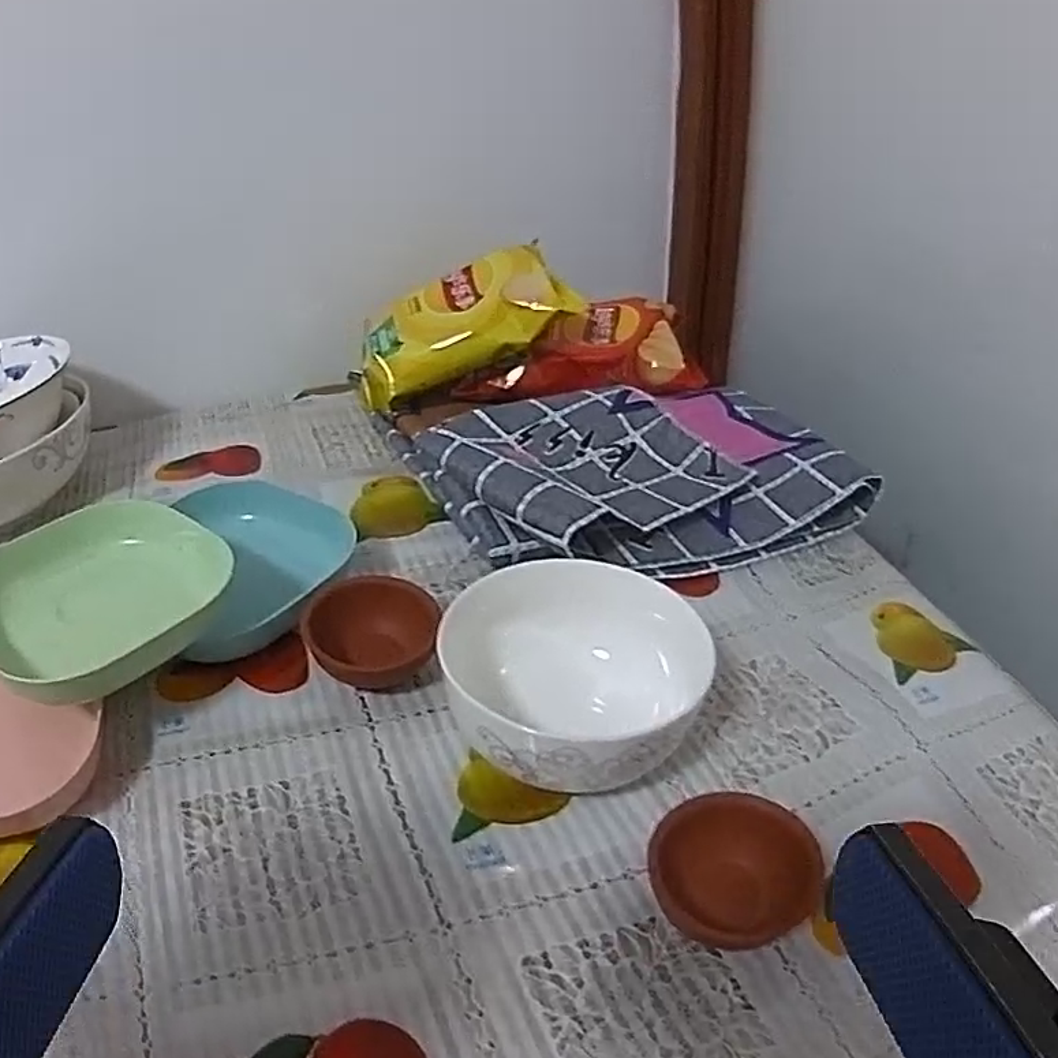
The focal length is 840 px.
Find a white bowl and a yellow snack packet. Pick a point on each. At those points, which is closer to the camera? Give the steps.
White bowl: at (579, 668), depth: about 41.5 cm
Yellow snack packet: at (503, 298), depth: about 62.5 cm
Comparison: 41.5 < 62.5
Closer to the camera: white bowl
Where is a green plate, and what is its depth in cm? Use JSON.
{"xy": [101, 594], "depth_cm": 43.5}
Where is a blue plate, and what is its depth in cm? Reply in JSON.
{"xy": [291, 545], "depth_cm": 51.5}
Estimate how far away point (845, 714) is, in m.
0.400
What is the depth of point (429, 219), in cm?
71.5
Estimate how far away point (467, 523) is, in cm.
53.3
